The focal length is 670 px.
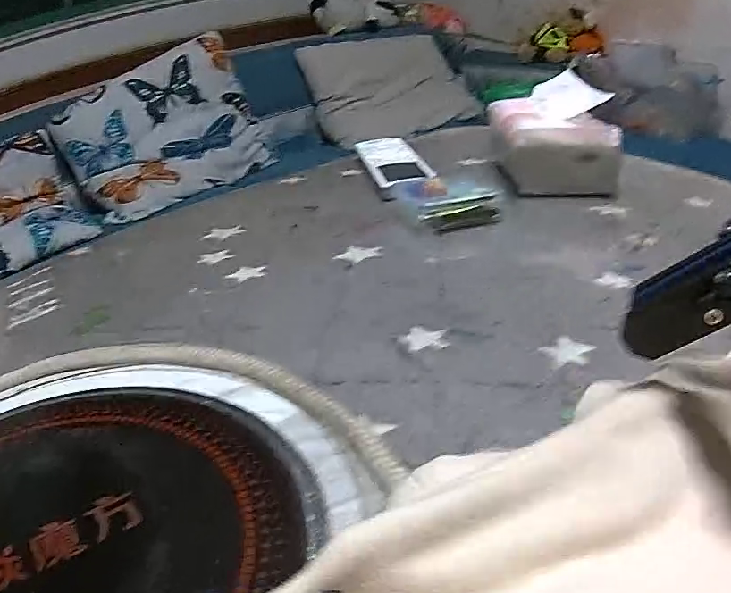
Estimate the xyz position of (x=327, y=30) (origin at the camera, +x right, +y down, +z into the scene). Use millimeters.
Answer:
(-114, -1054, 2472)

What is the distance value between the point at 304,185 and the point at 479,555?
0.46 metres

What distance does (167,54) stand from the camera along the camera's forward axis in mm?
1900

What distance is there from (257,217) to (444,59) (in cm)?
219.0

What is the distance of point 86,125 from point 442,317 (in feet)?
5.70

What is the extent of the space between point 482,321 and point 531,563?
168mm

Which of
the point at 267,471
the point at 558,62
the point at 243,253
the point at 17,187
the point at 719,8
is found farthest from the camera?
the point at 558,62

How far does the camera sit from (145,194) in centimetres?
178.7

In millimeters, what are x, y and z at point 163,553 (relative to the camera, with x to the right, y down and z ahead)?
(-69, 87, 209)

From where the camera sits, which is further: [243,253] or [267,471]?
[243,253]

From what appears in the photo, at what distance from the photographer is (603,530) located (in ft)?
0.57

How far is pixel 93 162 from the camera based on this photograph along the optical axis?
1770mm

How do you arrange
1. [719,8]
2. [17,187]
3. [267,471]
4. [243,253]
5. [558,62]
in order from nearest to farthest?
[267,471], [243,253], [17,187], [719,8], [558,62]

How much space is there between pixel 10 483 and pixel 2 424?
53 mm

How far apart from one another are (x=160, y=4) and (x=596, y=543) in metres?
2.77

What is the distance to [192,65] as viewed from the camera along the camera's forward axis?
76.27 inches

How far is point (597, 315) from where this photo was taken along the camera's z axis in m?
0.32

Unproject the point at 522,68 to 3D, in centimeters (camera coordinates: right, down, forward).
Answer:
(59.6, -86.8, 234.5)

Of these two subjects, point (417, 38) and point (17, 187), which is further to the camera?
point (417, 38)

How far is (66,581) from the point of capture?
0.20m

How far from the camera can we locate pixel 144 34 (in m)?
2.43

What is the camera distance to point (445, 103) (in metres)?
2.34

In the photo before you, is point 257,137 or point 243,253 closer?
point 243,253
